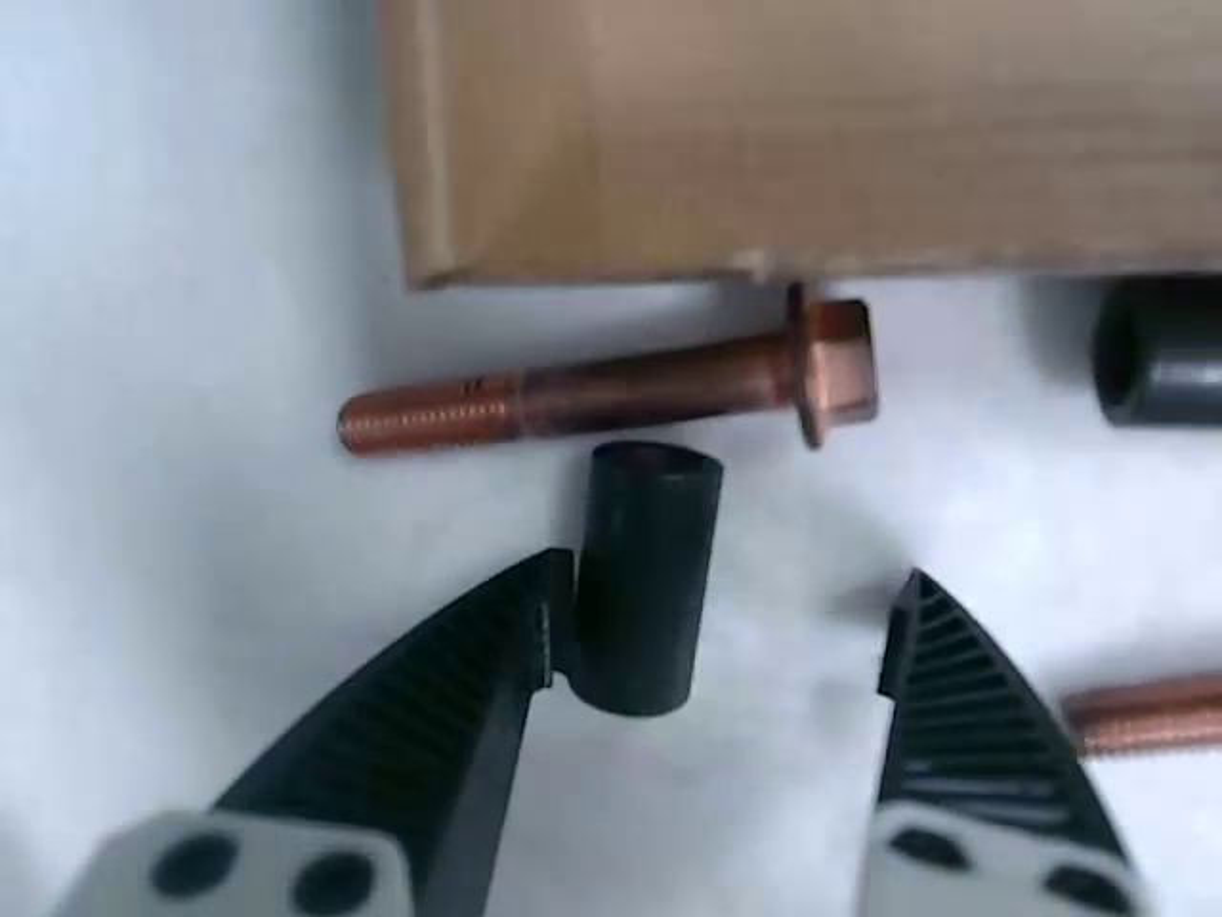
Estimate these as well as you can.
Does the black sleeve fit in 0.008 meters of space side to side? Answer: no
What's the length of the vector from the cardboard box located at x=802, y=134 to the copper bolt located at x=611, y=392? Answer: about 0.041 meters
Roughly how long would you say the black sleeve is? Answer: about 0.040 meters
the depth at the cardboard box? Answer: about 0.110 meters
